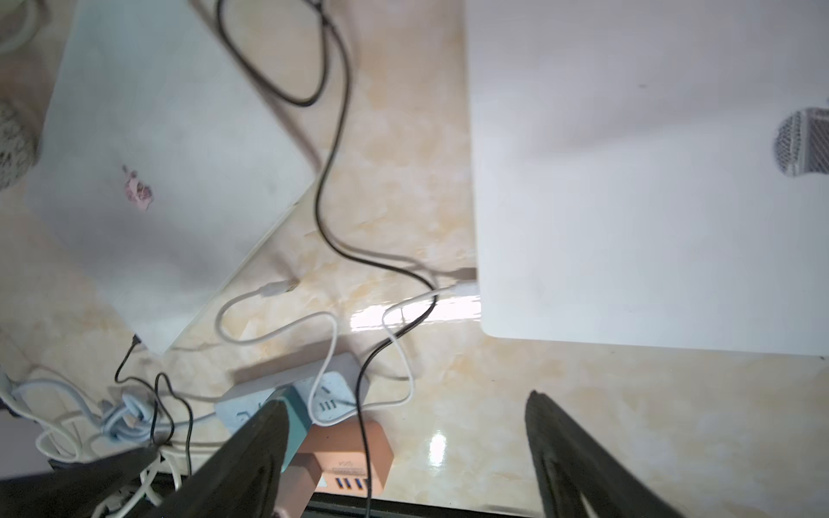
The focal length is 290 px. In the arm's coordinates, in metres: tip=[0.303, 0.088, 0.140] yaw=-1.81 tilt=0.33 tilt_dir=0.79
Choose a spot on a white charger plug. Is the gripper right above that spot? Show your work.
White charger plug: pixel (464, 286)
Going straight down, the gripper lands at: (457, 272)
Error right in the picture ≈ 0.006 m
Error up in the picture ≈ -0.010 m
Picture right, in the arm's axes = (cos(yaw), sin(yaw)) = (cos(-1.81), sin(-1.81)) = (-0.237, -0.972)
Picture up, in the arm's axes = (-sin(yaw), cos(yaw)) = (0.972, -0.237)
Move = error right × picture right + error up × picture up = 0.006 × (-0.237, -0.972) + (-0.010) × (0.972, -0.237) = (-0.011, -0.003) m
New position = tip + move = (0.303, 0.088) + (-0.011, -0.003) = (0.292, 0.085) m
Length of the move = √((-0.011)² + (-0.003)²) = 0.011 m
Lined up (within 0.02 m)? 0.011 < 0.02, so yes
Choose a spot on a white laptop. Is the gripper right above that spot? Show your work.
White laptop: pixel (628, 180)
Going straight down, the gripper lands at: (457, 272)
Error right in the picture ≈ 0.093 m
Error up in the picture ≈ 0.067 m
Picture right, in the arm's axes = (cos(yaw), sin(yaw)) = (cos(-1.81), sin(-1.81)) = (-0.237, -0.972)
Picture up, in the arm's axes = (-sin(yaw), cos(yaw)) = (0.972, -0.237)
Move = error right × picture right + error up × picture up = 0.093 × (-0.237, -0.972) + 0.067 × (0.972, -0.237) = (0.043, -0.106) m
New position = tip + move = (0.303, 0.088) + (0.043, -0.106) = (0.346, -0.018) m
Length of the move = √(0.043² + (-0.106)²) = 0.114 m
Lined up (within 0.02 m)? 0.114 ≥ 0.02, so no
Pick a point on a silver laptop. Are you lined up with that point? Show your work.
Silver laptop: pixel (156, 156)
Going straight down, the gripper lands at: (457, 272)
Error right in the picture ≈ -0.251 m
Error up in the picture ≈ 0.075 m
Picture right, in the arm's axes = (cos(yaw), sin(yaw)) = (cos(-1.81), sin(-1.81)) = (-0.237, -0.972)
Picture up, in the arm's axes = (-sin(yaw), cos(yaw)) = (0.972, -0.237)
Move = error right × picture right + error up × picture up = -0.251 × (-0.237, -0.972) + 0.075 × (0.972, -0.237) = (0.132, 0.226) m
New position = tip + move = (0.303, 0.088) + (0.132, 0.226) = (0.435, 0.314) m
Length of the move = √(0.132² + 0.226²) = 0.262 m
Lined up (within 0.02 m)? 0.262 ≥ 0.02, so no
